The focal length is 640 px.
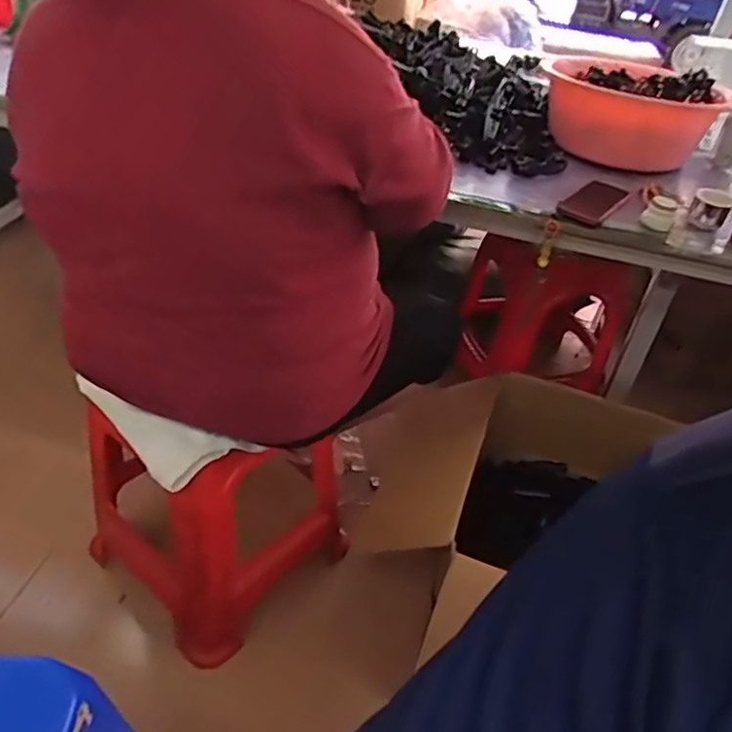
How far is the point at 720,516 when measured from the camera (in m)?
0.19

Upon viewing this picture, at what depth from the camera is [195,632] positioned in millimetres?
1135

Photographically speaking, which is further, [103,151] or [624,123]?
[624,123]

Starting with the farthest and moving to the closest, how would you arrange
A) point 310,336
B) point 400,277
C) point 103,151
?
point 400,277, point 310,336, point 103,151

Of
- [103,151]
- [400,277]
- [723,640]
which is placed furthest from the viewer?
[400,277]

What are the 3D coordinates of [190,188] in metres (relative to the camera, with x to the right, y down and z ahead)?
(-0.170, -0.172, 0.624)

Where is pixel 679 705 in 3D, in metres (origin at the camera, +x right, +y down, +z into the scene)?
(0.093, 0.101, 0.185)

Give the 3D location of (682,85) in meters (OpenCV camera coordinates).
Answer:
(0.524, -0.464, 1.051)

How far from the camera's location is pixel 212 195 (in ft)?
2.04

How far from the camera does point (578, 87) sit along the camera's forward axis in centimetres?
102.4

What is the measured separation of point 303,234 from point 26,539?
1.47 metres

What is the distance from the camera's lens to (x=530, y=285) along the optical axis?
5.644 feet

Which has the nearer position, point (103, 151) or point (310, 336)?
point (103, 151)

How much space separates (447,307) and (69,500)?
1.19 metres

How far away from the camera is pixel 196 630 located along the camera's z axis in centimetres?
113.2

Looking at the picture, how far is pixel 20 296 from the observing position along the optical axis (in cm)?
203.5

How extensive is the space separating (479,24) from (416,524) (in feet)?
7.29

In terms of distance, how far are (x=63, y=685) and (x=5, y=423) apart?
6.209ft

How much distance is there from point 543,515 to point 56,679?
3.238 ft

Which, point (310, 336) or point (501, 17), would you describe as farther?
point (501, 17)

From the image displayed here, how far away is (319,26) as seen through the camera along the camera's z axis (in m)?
0.62

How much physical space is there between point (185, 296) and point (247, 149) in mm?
191

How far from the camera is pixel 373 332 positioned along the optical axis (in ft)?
2.92
